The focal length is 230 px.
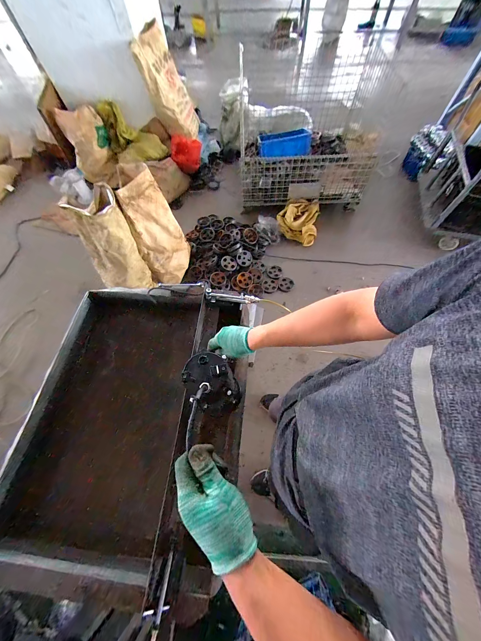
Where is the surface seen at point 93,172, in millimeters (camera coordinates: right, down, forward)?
(-1324, -1332, 2056)

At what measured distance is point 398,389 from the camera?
0.222 m

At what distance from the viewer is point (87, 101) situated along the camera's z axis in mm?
1634

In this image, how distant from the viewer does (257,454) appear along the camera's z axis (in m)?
1.265

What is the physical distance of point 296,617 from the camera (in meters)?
0.234

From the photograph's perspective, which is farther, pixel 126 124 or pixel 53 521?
pixel 126 124

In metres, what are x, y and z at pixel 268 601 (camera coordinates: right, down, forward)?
(0.029, 0.288, 0.234)

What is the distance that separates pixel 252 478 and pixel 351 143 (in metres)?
2.790

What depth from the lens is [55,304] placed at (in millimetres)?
1627

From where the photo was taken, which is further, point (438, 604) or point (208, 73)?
point (208, 73)

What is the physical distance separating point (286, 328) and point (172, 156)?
188.6 centimetres

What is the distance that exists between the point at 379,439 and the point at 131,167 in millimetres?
1586

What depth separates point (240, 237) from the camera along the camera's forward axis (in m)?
1.650

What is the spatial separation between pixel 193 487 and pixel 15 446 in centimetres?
62.7

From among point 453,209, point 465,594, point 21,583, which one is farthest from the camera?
point 453,209

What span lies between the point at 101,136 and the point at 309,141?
155.8cm

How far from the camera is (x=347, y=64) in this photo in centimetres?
175.9

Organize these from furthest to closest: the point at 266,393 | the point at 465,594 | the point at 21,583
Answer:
the point at 266,393 → the point at 21,583 → the point at 465,594

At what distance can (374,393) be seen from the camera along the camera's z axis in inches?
9.71

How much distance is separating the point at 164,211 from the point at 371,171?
1.502 meters

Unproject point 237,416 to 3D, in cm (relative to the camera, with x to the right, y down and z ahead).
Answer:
(-0.9, 25.4, 60.4)

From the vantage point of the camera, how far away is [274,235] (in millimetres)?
1704

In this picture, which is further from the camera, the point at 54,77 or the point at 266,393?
the point at 54,77
